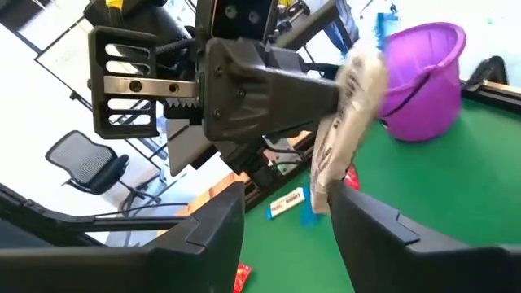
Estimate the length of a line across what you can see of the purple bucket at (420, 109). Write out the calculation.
True span: about 17.8 cm
Edges: (417, 141), (426, 24)
Span in the image = sqrt((426 - 417)^2 + (141 - 24)^2) = 117 px
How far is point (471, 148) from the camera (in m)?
0.37
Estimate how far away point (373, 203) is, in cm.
8.2
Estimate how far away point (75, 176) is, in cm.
271.5
